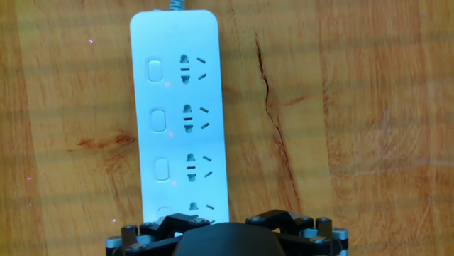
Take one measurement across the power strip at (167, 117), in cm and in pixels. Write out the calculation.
True size ≈ 7.3 cm
Opposite edges: (137, 119), (222, 114)
Apparent size = √((222 - 137)² + (119 - 114)²) = 85 px
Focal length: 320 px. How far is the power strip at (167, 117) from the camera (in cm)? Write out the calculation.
Depth = focal length × true size / apparent size = 320 × 7.3 / 85 = 27.5 cm
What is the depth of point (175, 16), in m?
0.27
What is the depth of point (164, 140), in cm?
27.5
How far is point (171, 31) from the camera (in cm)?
27.2
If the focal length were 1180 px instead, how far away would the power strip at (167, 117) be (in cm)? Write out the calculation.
Depth = focal length × true size / apparent size = 1180 × 7.3 / 85 = 101.3 cm
